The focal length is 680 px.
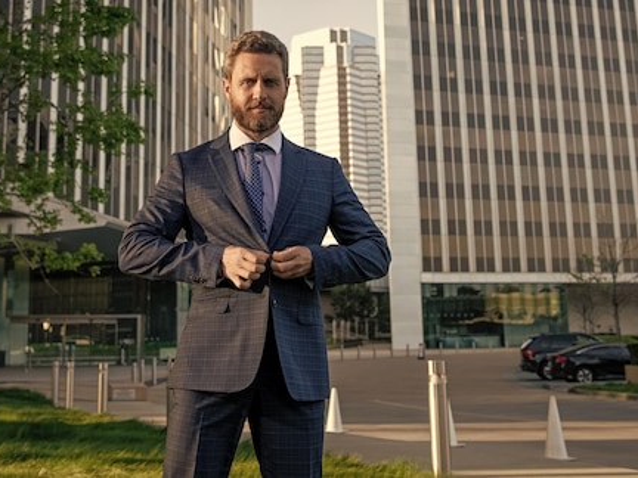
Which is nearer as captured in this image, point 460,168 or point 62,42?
point 62,42

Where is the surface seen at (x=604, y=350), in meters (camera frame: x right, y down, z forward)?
(8.95, 3.50, 20.80)

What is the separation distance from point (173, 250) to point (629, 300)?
62.4m

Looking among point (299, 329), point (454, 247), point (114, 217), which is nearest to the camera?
point (299, 329)

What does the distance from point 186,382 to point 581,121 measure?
60921 mm

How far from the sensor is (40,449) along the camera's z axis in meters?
6.67

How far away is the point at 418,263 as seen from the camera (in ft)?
174

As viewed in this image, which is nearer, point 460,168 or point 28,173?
point 28,173

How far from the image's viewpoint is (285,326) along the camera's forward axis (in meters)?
1.96

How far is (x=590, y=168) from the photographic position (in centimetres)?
5648

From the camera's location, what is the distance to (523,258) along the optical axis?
54518 mm

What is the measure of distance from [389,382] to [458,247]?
3303 cm

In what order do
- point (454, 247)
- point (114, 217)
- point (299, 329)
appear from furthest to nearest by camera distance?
point (454, 247), point (114, 217), point (299, 329)

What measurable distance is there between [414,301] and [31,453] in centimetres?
4755

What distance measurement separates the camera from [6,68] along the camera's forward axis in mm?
12930

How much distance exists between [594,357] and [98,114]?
16.0 metres

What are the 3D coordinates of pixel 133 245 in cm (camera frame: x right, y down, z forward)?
(-54, 2, 205)

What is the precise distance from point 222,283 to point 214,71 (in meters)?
44.1

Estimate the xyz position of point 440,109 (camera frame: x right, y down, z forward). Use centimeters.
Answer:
(1000, -1061, 5543)

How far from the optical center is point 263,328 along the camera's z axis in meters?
1.91

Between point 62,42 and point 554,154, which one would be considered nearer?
point 62,42

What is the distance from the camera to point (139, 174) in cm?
3311

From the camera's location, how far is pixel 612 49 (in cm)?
5912
